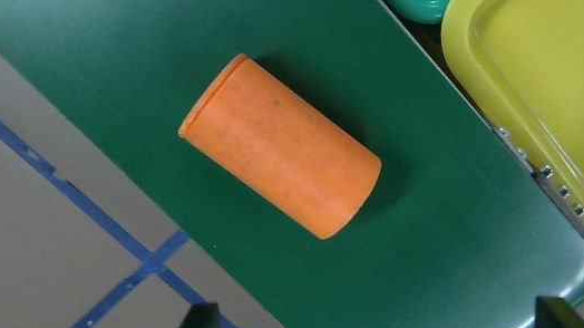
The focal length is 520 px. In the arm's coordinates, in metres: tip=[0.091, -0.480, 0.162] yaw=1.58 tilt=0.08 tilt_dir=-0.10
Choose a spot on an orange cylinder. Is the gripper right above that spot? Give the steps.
Orange cylinder: at (250, 124)
Spot straight below the gripper: (361, 202)
Error right in the image ≈ -0.048 m
Error up in the image ≈ 0.047 m
Image right, in the arm's axes = (cos(yaw), sin(yaw)) = (cos(1.58), sin(1.58)) = (-0.009, 1.000)
Image up, in the arm's axes = (-sin(yaw), cos(yaw)) = (-1.000, -0.009)
Move = error right × image right + error up × image up = -0.048 × (-0.009, 1.000) + 0.047 × (-1.000, -0.009) = (-0.047, -0.048) m
Target = tip + move = (0.091, -0.480) + (-0.047, -0.048) = (0.044, -0.528) m
Length of the move = √((-0.047)² + (-0.048)²) = 0.067 m
Lined up (within 0.02 m)? 0.067 ≥ 0.02, so no
